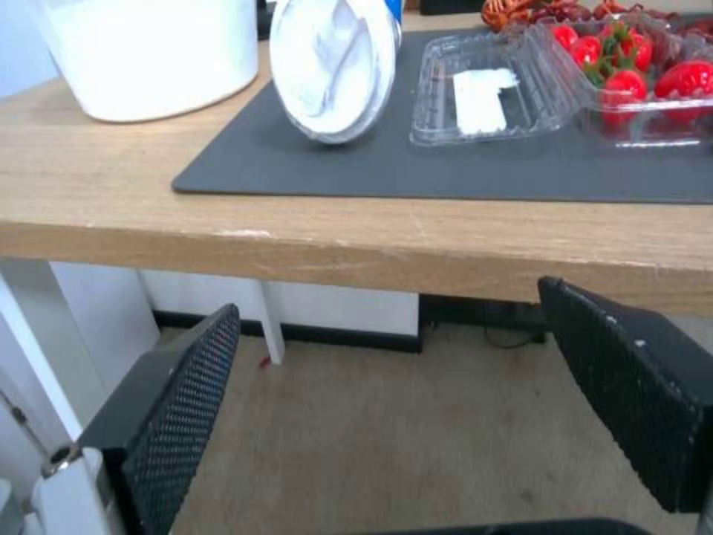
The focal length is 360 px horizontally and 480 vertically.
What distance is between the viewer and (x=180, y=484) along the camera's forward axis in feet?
0.276

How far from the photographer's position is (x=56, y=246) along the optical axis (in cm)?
23.5

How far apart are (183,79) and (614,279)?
0.353 m

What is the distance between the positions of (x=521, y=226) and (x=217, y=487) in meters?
0.948

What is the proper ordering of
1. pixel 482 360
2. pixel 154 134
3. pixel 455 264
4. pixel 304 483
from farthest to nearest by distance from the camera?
pixel 482 360 → pixel 304 483 → pixel 154 134 → pixel 455 264

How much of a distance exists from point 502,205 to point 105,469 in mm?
193

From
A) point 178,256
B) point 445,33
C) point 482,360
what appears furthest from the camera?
point 482,360

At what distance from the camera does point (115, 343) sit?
107.0 cm

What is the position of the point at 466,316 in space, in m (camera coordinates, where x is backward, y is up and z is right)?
(-1.211, -0.114, 0.372)

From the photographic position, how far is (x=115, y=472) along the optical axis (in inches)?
2.66

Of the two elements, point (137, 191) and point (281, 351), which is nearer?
point (137, 191)

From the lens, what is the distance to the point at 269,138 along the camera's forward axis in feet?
0.947

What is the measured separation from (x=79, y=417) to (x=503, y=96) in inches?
24.45

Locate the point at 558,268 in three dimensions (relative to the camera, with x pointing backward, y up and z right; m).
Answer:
(-0.168, 0.001, 0.095)

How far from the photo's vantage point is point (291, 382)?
109.9 centimetres

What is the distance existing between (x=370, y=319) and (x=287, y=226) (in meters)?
0.956

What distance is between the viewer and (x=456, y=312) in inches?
48.03

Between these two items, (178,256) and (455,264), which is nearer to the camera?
(455,264)

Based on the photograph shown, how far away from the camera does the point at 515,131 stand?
23.0cm

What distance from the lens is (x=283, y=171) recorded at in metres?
0.247

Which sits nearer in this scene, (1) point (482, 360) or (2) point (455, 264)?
(2) point (455, 264)

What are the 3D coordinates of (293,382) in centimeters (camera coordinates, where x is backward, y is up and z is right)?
(-109.8, -25.2, -18.6)

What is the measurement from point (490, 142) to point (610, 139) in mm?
72
